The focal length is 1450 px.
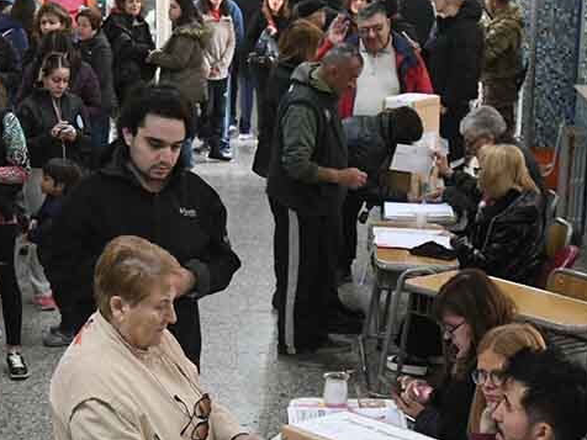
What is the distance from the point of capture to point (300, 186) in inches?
304

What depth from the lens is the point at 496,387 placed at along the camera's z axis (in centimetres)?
392

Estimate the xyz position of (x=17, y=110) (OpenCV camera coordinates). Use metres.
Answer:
(-1.68, -0.67, 8.77)

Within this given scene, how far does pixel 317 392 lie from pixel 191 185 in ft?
8.44

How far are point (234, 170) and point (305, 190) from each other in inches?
238

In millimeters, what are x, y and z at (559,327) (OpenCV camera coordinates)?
(1056, 433, 5909)

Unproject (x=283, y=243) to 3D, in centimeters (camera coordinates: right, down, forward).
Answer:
(-6, 13, 788)

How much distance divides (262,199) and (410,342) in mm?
5285

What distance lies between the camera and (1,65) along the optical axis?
10663 millimetres

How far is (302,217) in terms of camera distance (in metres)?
7.80

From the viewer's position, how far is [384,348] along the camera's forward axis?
6.95 meters

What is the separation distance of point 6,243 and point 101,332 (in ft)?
13.3

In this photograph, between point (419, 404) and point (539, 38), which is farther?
point (539, 38)

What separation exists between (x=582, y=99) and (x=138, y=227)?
702 cm

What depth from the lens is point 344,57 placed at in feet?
25.0

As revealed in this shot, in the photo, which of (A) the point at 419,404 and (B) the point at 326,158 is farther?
(B) the point at 326,158

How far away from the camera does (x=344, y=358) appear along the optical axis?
8.02 metres

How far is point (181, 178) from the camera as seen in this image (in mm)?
5066

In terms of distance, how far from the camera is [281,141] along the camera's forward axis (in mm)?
7652

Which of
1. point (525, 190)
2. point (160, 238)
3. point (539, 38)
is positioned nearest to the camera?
point (160, 238)

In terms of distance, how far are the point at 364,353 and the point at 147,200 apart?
9.67 ft

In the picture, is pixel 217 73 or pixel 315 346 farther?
pixel 217 73

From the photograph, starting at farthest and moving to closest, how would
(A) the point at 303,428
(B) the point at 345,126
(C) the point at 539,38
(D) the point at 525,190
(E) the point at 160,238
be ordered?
(C) the point at 539,38 > (B) the point at 345,126 > (D) the point at 525,190 > (E) the point at 160,238 > (A) the point at 303,428
